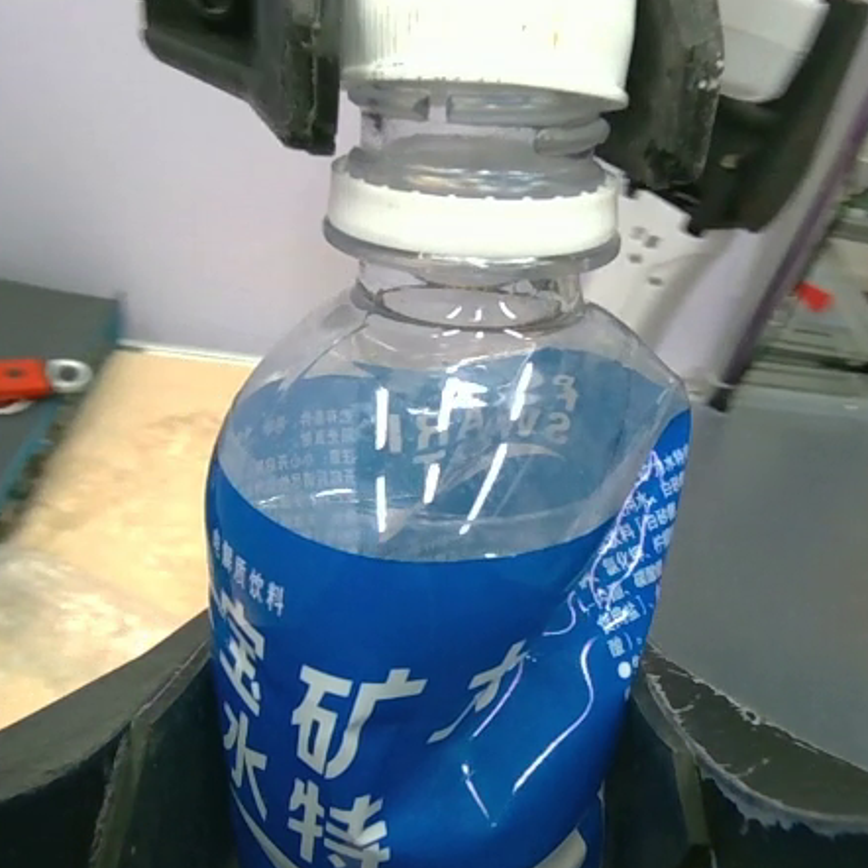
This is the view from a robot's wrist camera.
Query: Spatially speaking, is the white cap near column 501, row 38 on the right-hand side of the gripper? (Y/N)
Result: Y
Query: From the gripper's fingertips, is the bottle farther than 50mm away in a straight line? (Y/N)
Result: Y
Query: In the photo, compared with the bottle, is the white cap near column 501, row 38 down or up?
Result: Up
